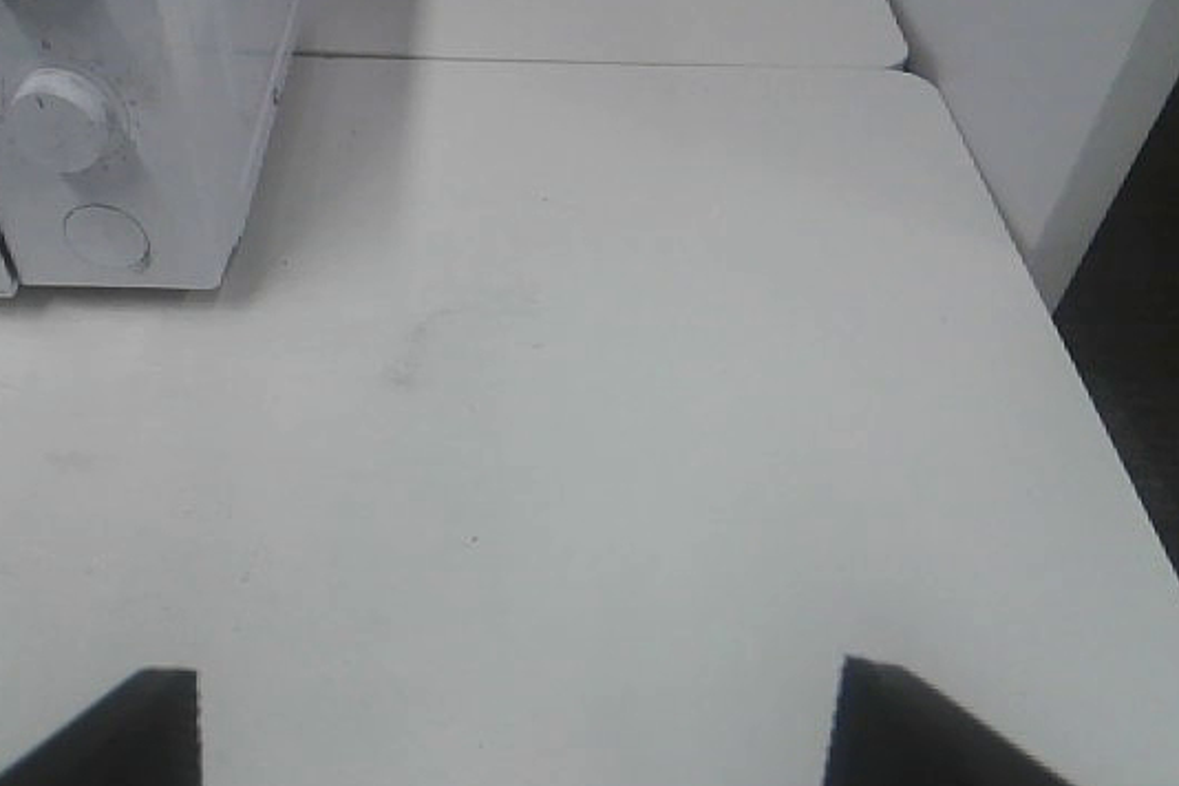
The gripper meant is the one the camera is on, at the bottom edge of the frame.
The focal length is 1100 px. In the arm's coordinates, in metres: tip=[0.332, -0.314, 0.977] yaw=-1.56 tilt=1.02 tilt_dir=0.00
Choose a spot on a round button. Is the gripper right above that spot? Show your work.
Round button: pixel (65, 120)
Going straight down, the gripper lands: below the image
Offset right in the image ≈ -0.165 m
Offset up in the image ≈ 0.323 m
Image right, in the arm's axes = (cos(yaw), sin(yaw)) = (cos(-1.56), sin(-1.56)) = (0.011, -1.000)
Image up, in the arm's axes = (-sin(yaw), cos(yaw)) = (1.000, 0.011)
Move = offset right * image right + offset up * image up = -0.165 * (0.011, -1.000) + 0.323 * (1.000, 0.011) = (0.321, 0.169) m
Target = tip + move = (0.332, -0.314) + (0.321, 0.169) = (0.653, -0.145) m
Length of the move = sqrt(0.321^2 + 0.169^2) = 0.363 m
Lined up (within 0.02 m)? 0.363 >= 0.02, so no
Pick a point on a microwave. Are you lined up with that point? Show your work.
Microwave: pixel (20, 126)
Going straight down, the gripper lands: below the image
Offset right in the image ≈ -0.183 m
Offset up in the image ≈ 0.324 m
Image right, in the arm's axes = (cos(yaw), sin(yaw)) = (cos(-1.56), sin(-1.56)) = (0.011, -1.000)
Image up, in the arm's axes = (-sin(yaw), cos(yaw)) = (1.000, 0.011)
Move = offset right * image right + offset up * image up = -0.183 * (0.011, -1.000) + 0.324 * (1.000, 0.011) = (0.322, 0.187) m
Target = tip + move = (0.332, -0.314) + (0.322, 0.187) = (0.654, -0.127) m
Length of the move = sqrt(0.322^2 + 0.187^2) = 0.372 m
Lined up (within 0.02 m)? 0.372 >= 0.02, so no
